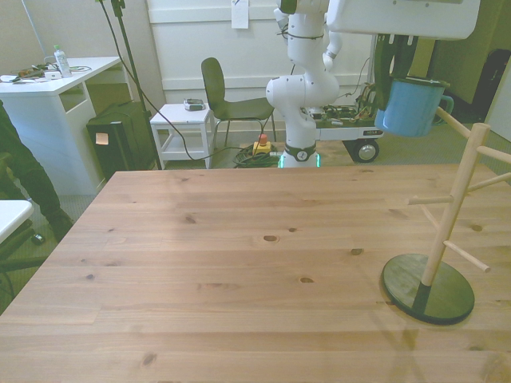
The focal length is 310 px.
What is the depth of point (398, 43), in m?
0.42
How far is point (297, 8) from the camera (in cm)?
80.7
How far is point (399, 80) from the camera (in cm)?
44.4
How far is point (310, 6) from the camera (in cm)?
80.3
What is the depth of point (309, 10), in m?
0.82
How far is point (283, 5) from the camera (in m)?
0.80
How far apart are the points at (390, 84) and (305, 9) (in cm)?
49.7
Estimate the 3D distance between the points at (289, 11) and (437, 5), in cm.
50.1
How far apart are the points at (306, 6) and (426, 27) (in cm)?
47.8
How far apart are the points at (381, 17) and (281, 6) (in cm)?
49.4
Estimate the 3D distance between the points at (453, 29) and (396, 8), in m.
0.09
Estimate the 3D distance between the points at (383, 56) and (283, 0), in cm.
48.2
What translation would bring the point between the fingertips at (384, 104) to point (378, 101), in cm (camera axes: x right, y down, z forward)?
-1.0, -0.5, 0.0
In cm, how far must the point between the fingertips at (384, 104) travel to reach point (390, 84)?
3.1
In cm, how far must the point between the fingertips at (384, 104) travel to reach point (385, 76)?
4.4
